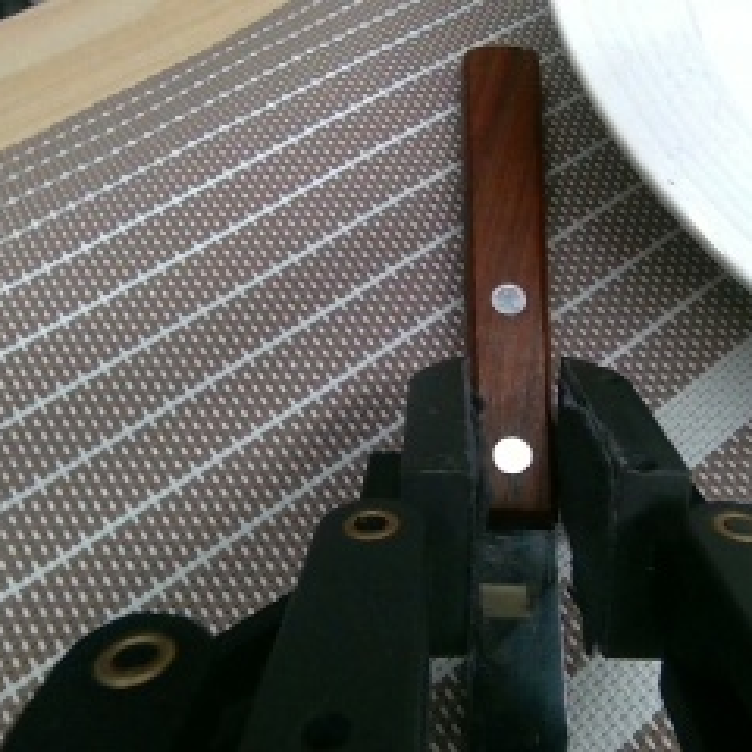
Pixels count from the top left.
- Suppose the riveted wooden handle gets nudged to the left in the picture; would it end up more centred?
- Yes.
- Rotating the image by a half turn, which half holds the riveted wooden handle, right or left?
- Left.
